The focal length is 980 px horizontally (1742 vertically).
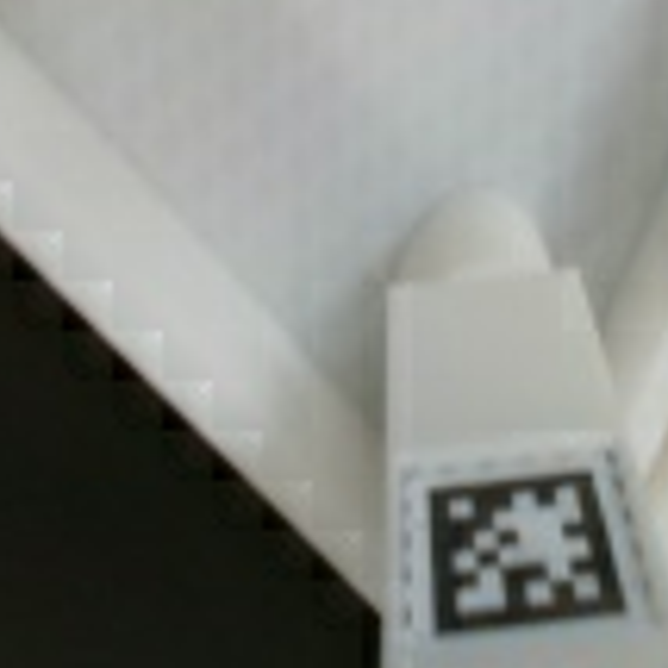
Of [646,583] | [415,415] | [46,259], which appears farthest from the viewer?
[46,259]

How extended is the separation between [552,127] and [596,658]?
0.09 meters

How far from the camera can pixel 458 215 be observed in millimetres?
179

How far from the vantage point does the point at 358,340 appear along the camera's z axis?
0.19 meters

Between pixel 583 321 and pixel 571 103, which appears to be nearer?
pixel 583 321

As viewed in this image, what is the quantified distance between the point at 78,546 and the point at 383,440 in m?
0.06

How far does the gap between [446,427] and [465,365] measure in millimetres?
12

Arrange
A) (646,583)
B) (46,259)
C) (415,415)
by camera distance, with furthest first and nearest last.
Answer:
(46,259) > (415,415) > (646,583)

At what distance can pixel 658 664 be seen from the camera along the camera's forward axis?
3.72 inches

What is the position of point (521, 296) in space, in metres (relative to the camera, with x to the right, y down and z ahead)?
(0.029, -0.003, 0.152)

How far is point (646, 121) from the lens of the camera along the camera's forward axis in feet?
0.58

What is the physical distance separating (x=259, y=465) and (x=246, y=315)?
0.93 inches

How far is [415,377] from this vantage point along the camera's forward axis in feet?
0.46

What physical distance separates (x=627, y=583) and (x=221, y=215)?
0.10 m

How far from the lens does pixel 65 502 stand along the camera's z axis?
0.661 ft

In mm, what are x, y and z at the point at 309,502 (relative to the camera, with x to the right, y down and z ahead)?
(-4, 16, 169)

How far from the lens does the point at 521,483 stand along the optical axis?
119 millimetres

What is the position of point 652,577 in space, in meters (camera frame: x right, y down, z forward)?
(0.034, 0.015, 0.103)

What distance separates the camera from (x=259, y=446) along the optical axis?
17.0 centimetres

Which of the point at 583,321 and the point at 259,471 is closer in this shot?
the point at 583,321

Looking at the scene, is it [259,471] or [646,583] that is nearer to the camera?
[646,583]

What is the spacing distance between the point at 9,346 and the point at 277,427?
0.180 feet

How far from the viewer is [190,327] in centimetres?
17.6
